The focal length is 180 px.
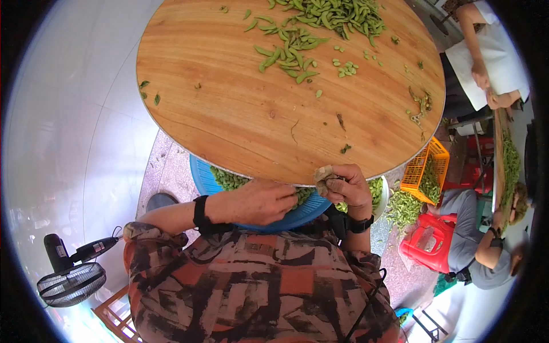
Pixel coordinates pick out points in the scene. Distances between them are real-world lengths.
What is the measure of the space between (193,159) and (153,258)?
0.872 feet

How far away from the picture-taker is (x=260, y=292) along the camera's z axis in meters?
0.201

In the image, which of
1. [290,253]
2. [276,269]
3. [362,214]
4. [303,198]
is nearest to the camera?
[276,269]

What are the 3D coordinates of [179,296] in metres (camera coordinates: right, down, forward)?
(-0.130, 0.187, 0.168)

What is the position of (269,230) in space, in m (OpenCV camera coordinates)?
(-0.006, 0.141, 0.356)

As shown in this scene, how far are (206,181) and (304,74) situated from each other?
1.147 ft

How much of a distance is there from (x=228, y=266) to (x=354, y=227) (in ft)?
0.893

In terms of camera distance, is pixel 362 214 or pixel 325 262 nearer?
pixel 325 262

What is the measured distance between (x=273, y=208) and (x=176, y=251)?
207mm

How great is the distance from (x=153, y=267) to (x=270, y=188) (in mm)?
246

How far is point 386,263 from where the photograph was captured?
1.068 m

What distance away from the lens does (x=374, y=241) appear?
3.485 feet

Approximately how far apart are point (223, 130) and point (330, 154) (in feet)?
0.751

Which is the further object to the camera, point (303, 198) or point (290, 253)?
point (303, 198)

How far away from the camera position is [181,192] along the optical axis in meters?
1.111

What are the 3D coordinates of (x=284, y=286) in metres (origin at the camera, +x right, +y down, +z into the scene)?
(0.019, 0.181, 0.212)

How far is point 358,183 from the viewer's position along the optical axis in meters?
0.287

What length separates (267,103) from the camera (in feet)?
1.169

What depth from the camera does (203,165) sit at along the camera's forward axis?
451mm

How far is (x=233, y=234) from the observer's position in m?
0.329

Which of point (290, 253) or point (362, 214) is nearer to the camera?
point (290, 253)

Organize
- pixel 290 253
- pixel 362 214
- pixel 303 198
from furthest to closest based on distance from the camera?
pixel 303 198 → pixel 362 214 → pixel 290 253

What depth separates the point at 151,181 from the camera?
1.145 metres
